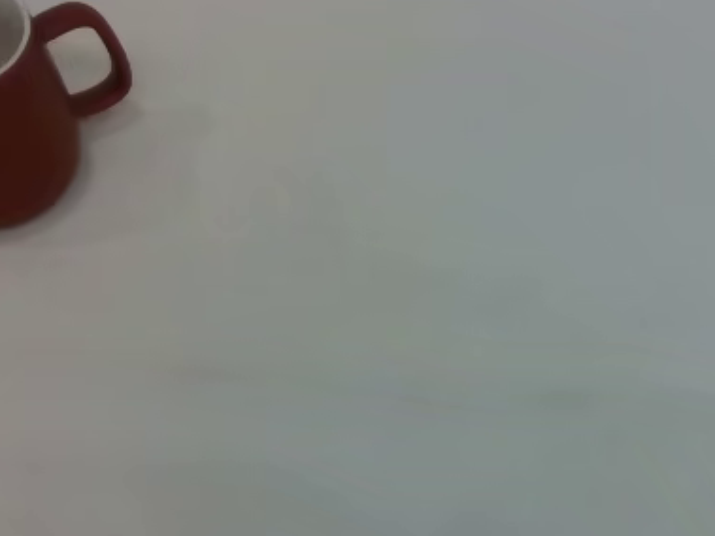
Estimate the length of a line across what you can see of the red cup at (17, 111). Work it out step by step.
Physical size: about 10.2 cm
Edges: (17, 2), (17, 223)
Size in pixels = 223 - 2 = 221 px
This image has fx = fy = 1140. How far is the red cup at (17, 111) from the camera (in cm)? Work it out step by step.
Depth = focal length * physical size / size in pixels = 1140 * 10.2 / 221 = 52.6 cm
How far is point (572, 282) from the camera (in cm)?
57.8
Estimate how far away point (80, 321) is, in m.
0.542
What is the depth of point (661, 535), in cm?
51.2
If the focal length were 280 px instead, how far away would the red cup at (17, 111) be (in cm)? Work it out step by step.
Depth = focal length * physical size / size in pixels = 280 * 10.2 / 221 = 12.9 cm
